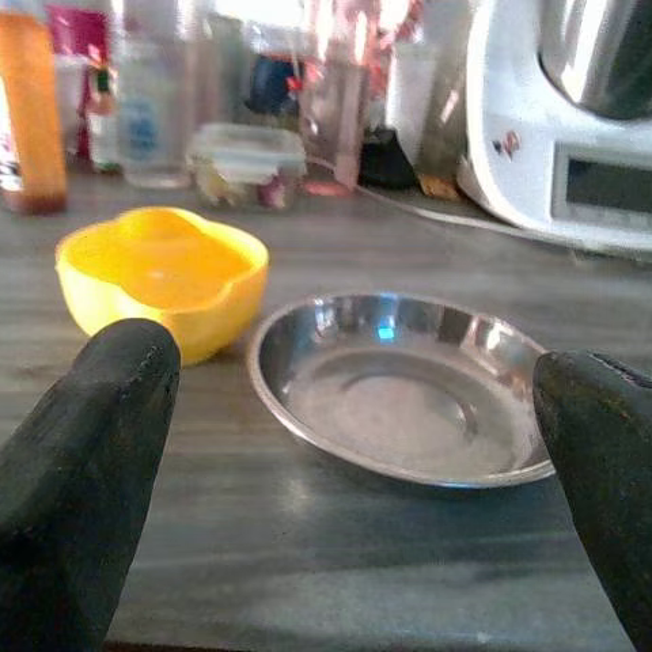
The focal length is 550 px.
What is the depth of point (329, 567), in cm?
18.8
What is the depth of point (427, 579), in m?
0.188
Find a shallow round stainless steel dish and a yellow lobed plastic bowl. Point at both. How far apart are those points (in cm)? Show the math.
Shallow round stainless steel dish: pixel (405, 390), depth ≈ 28.5 cm
Yellow lobed plastic bowl: pixel (162, 276), depth ≈ 32.4 cm
Offset across the image ≈ 15.1 cm
Depth offset = 32.4 − 28.5 = 3.9 cm
Total distance = √(offset across the image² + depth offset²) = √(15.1² + 3.9²) = 15.6 cm
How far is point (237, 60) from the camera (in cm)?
70.3
